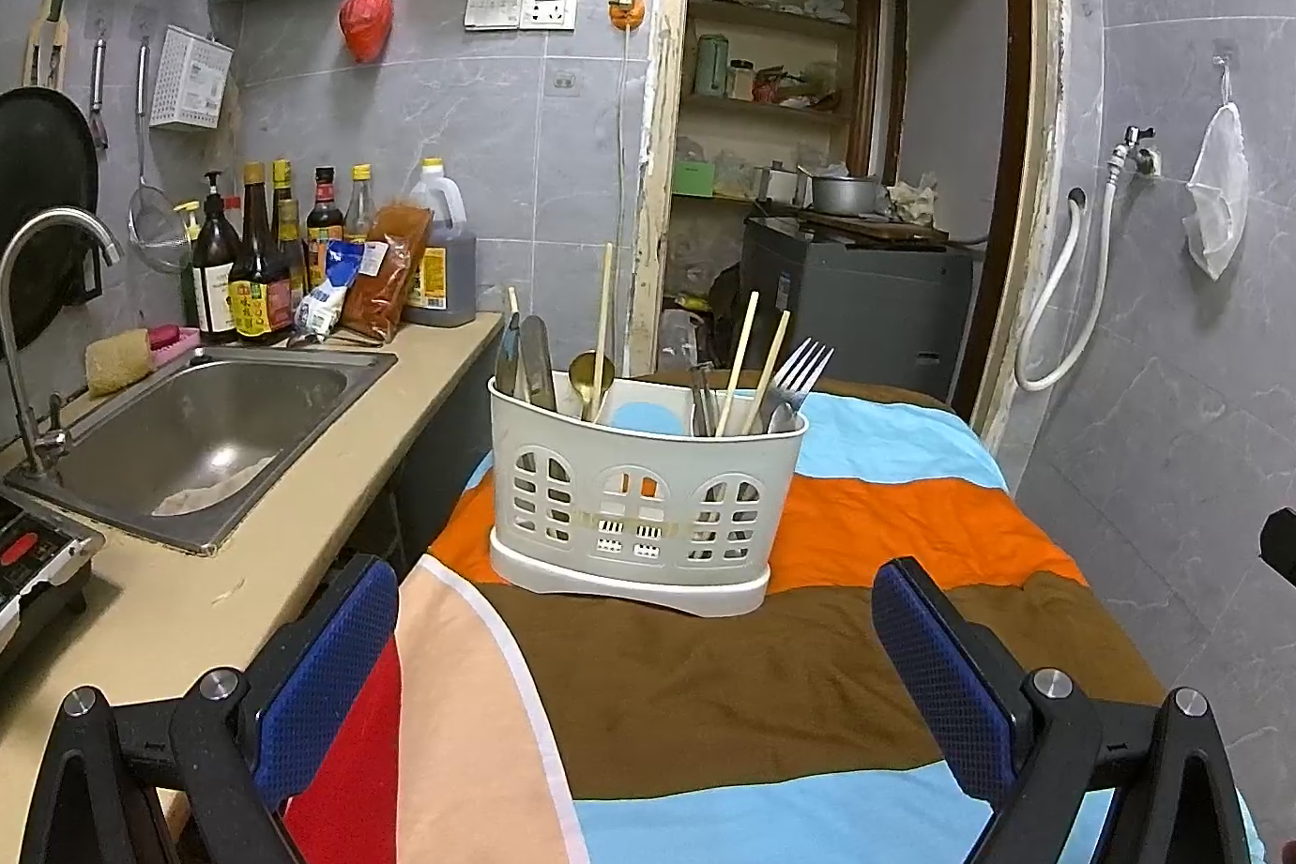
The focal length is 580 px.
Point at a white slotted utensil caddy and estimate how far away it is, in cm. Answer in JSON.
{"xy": [668, 521], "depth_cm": 32.1}
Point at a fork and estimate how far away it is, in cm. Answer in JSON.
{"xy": [787, 393], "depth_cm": 34.4}
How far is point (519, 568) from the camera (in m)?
0.353
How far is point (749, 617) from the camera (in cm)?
34.8
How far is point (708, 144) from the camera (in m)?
2.048
